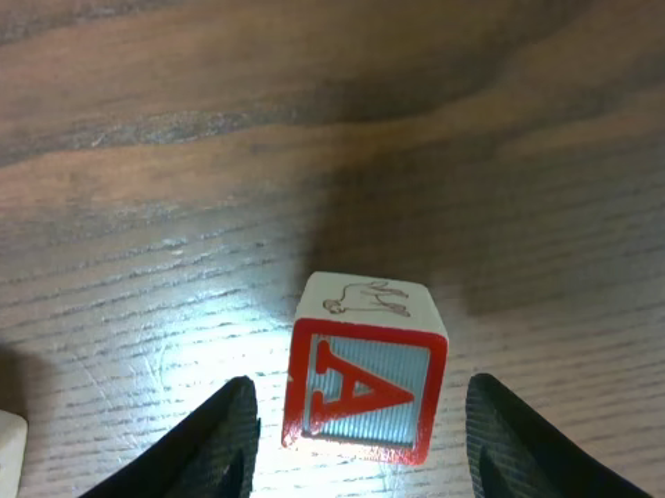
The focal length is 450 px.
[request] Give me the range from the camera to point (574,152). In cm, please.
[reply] 10.2 centimetres
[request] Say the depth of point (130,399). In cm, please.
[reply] 12.5 centimetres
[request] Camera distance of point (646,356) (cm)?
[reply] 11.2 centimetres
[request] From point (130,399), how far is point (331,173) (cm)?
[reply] 8.2 centimetres
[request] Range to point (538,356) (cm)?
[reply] 11.4 centimetres
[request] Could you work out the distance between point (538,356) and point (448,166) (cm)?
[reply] 5.5 centimetres
